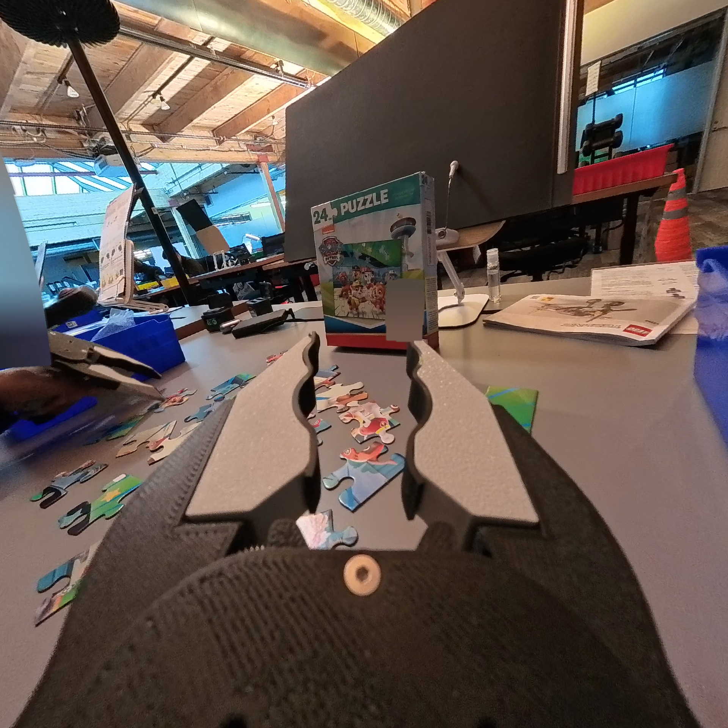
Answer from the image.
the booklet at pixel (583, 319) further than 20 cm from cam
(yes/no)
Yes.

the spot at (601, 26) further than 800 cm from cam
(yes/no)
No.

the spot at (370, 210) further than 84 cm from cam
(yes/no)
No.

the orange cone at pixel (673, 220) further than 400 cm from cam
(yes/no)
No.

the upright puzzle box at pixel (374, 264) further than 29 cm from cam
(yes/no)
Yes.

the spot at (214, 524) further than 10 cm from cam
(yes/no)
No.

